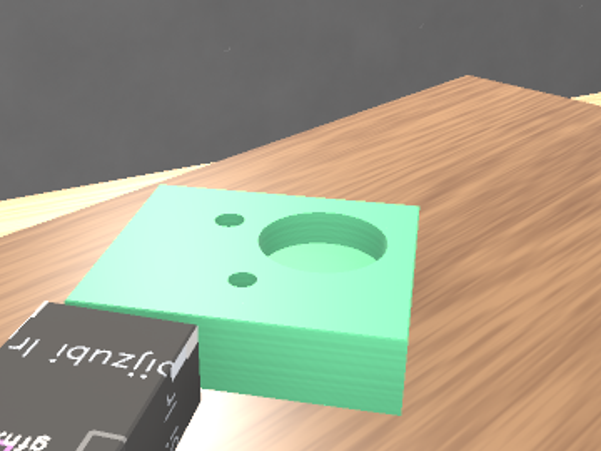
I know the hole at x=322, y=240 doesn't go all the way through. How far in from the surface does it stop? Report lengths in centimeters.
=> 1.4 cm.
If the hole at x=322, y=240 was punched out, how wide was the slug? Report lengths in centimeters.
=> 4.9 cm.
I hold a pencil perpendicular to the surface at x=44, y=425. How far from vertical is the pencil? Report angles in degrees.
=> 0°.
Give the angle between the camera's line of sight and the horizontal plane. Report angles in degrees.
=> 27°.
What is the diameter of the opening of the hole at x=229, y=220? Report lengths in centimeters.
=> 1.2 cm.
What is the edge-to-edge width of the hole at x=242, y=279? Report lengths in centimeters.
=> 1.0 cm.
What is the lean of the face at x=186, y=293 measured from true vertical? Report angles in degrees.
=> 90°.
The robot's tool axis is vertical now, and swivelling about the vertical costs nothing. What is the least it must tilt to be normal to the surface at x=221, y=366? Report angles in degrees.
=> 90°.
